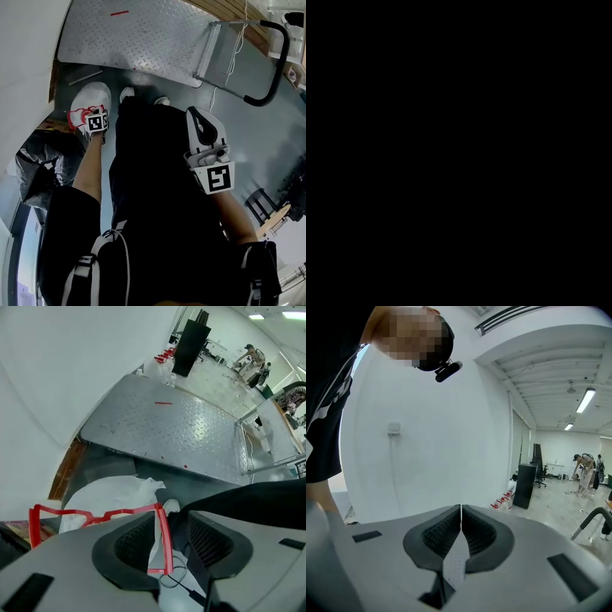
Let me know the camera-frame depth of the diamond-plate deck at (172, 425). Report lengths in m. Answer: Approximately 0.611 m
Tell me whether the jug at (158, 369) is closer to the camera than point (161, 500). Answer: No
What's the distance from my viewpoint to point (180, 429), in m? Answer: Approximately 0.609 m
